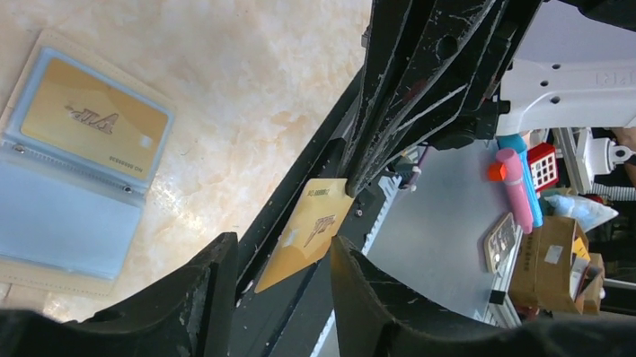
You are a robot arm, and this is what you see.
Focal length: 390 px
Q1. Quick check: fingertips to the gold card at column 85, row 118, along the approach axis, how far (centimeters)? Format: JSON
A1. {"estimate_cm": 12.6}

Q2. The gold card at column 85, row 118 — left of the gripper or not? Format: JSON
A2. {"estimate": true}

